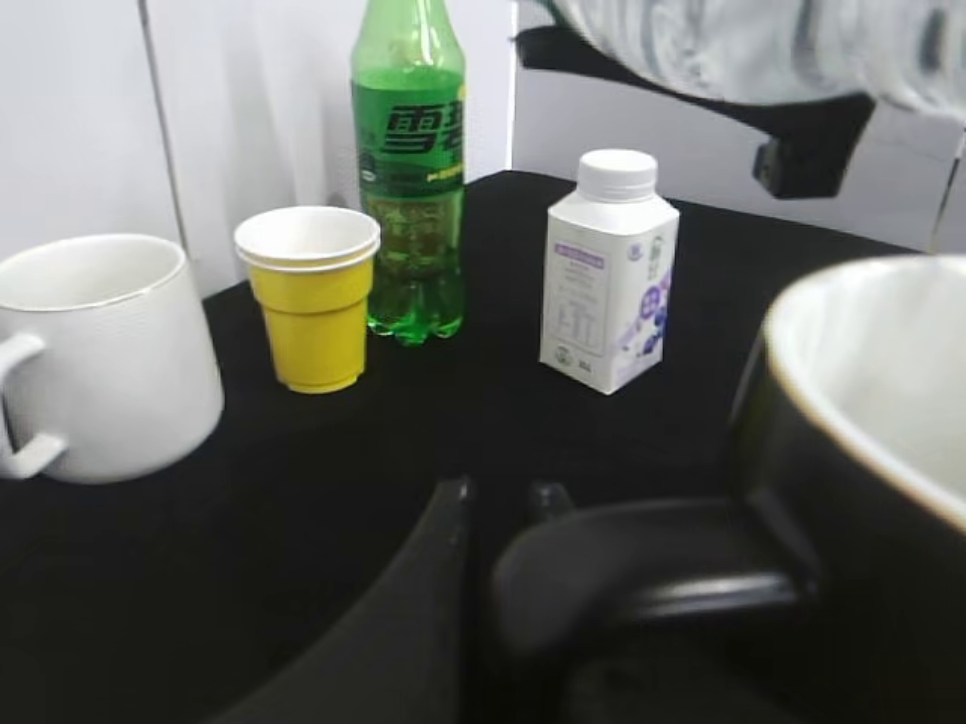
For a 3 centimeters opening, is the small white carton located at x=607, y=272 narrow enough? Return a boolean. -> False
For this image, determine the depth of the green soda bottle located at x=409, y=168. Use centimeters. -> Maybe 40.0 centimeters.
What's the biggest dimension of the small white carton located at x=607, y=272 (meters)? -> That's around 0.129 meters.
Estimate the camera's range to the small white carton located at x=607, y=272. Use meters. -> That's 0.380 meters.
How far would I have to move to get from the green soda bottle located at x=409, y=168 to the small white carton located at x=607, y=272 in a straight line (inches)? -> 4.7 inches or so.
